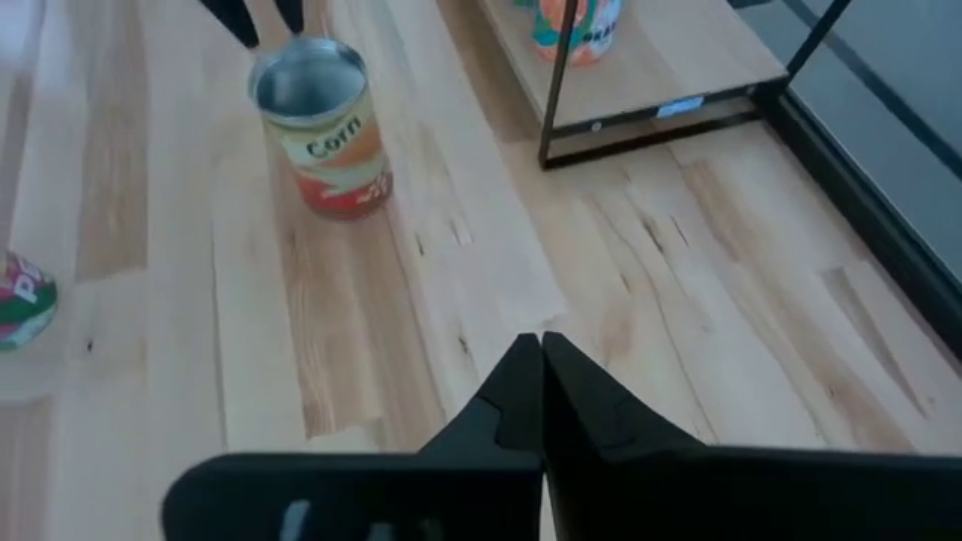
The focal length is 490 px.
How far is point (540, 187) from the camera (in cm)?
36.9
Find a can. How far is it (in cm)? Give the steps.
Pixel: (308, 87)
Endpoints: (290, 45), (373, 209)
Span in the image = √((373 - 290)² + (209 - 45)²) = 184 px
Actual span ≈ 11.2 cm
Depth = focal length × actual span / span in the image = 490 × 11.2 / 184 = 29.8 cm
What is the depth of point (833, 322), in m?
0.321
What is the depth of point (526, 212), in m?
0.358
